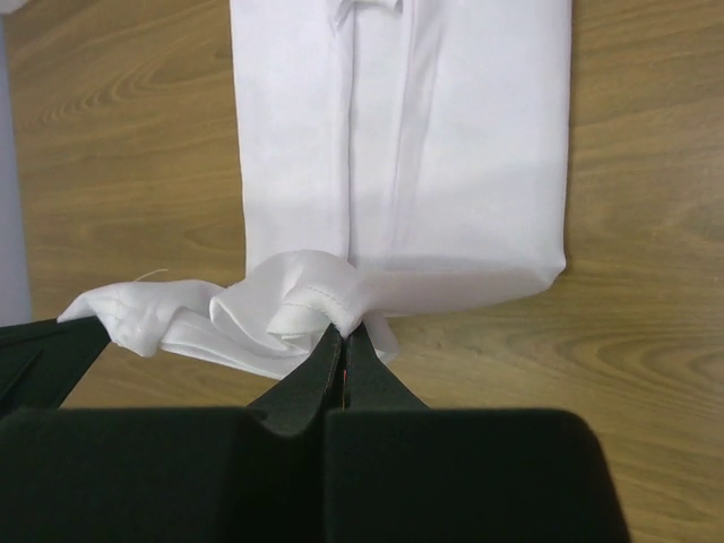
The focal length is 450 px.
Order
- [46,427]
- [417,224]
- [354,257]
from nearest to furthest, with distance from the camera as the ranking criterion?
[46,427] < [417,224] < [354,257]

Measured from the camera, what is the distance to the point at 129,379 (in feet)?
1.598

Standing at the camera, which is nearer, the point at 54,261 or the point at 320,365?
the point at 320,365

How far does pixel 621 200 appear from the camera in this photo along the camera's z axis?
22.0cm

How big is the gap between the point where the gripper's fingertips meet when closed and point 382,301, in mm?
17

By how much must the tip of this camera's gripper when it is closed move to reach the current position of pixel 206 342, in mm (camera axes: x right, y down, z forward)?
(-60, 9, 36)

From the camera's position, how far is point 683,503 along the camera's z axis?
0.718 ft

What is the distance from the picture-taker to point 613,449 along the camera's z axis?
0.233 metres

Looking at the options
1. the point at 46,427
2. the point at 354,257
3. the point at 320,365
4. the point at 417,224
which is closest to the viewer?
the point at 46,427

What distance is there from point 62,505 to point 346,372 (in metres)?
0.073

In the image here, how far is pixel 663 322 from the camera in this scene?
0.708ft

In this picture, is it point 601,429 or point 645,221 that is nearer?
point 645,221

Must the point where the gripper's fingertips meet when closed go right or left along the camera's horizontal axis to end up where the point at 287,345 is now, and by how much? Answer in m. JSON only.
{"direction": "left", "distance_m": 0.024}

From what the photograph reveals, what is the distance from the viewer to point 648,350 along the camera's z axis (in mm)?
220

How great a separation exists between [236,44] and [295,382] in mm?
337

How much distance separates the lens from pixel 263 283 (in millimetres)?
191

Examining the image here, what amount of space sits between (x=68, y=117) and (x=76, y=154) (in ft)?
0.144

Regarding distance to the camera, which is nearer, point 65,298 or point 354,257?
point 354,257

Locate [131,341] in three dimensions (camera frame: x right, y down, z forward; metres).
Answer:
(-0.103, 0.030, 0.194)

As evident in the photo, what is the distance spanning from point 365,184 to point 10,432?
0.902ft

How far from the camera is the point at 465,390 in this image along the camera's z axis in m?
0.275

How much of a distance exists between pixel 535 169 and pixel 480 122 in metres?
0.042

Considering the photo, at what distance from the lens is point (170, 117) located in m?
0.402

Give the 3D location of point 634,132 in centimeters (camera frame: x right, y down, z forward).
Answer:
(13.1, -6.9, 21.4)

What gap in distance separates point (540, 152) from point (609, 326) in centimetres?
9.9

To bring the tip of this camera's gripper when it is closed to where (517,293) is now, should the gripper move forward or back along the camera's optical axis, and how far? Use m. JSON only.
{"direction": "forward", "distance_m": 0.088}

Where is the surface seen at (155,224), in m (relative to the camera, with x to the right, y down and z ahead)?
(-0.204, -0.048, 0.430)
